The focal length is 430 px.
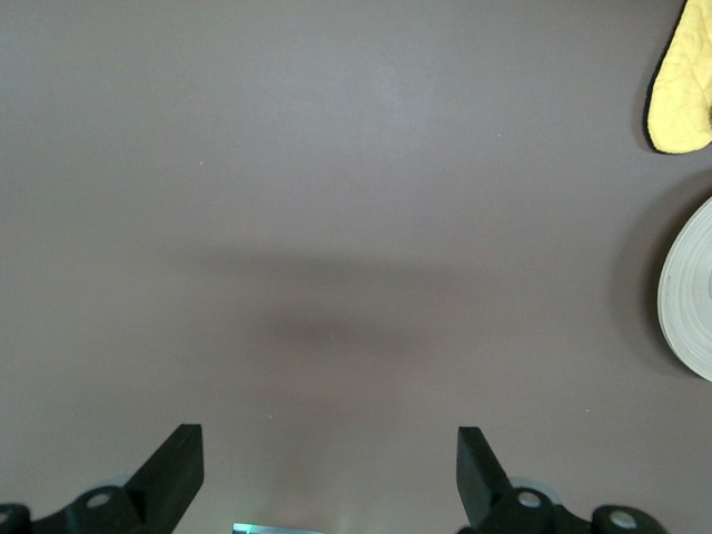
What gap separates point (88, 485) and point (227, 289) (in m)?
0.383

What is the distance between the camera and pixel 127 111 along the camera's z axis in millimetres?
520

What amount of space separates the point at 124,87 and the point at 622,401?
78.8 centimetres

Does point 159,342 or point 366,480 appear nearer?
point 159,342

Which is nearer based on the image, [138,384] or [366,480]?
[138,384]

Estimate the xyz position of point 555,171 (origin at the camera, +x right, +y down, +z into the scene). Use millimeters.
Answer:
(249, -127, 544)

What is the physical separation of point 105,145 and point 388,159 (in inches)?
13.84

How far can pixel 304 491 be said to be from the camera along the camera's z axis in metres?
0.647

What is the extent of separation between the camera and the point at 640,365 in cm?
60.9

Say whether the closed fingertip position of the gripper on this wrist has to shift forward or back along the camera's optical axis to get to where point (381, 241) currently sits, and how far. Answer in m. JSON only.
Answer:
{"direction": "forward", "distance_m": 0.395}

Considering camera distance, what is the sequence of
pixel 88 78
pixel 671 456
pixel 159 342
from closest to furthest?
pixel 88 78
pixel 159 342
pixel 671 456

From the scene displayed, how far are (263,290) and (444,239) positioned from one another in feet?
0.811

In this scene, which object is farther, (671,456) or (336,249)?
(671,456)

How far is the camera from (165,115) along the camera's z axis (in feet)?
1.710

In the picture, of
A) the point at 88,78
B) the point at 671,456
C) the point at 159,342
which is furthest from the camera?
the point at 671,456

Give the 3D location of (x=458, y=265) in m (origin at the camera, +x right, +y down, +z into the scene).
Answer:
(0.131, -0.009, 0.569)

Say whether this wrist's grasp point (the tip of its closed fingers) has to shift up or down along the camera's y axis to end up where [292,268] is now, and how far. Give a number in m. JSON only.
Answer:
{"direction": "up", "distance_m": 0.066}

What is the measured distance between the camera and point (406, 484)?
64.7 centimetres

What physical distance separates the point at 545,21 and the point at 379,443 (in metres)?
0.591

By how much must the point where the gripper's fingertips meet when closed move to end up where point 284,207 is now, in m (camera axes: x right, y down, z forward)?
(-0.085, -0.144, 0.383)

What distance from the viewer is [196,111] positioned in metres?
0.521

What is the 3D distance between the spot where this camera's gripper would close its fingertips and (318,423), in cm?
48.4

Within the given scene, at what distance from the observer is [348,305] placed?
1.895 feet

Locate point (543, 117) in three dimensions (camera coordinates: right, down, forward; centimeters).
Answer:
(22.7, -19.0, 52.8)

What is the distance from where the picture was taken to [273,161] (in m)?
0.535

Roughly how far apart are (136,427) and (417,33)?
650 millimetres

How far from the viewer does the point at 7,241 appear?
555 millimetres
